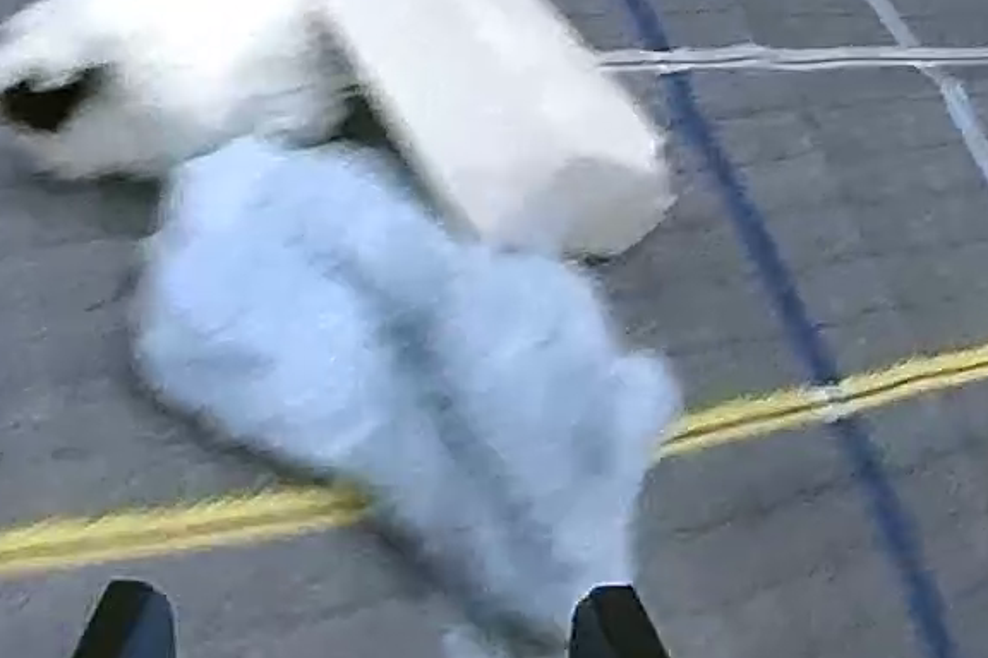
Q1. Check this for me: is the light blue fluffy cloth at column 314, row 312 narrower than 8 centimeters?
A1. Yes.

Q2. Along the horizontal axis of the image, is the white foam block at column 515, row 127 left or right of the white fluffy plush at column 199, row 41?
A2. right

Q3. which way does the light blue fluffy cloth at column 314, row 312 need to move to get to the white foam block at column 515, row 127? left or right?
A3. right

Q4. To get the light blue fluffy cloth at column 314, row 312 onto the white foam block at column 515, row 127, is the required image direction down or up?
A4. up

Q5. in the photo, does the light blue fluffy cloth at column 314, row 312 have to go down or up to get to the white fluffy plush?
A5. up

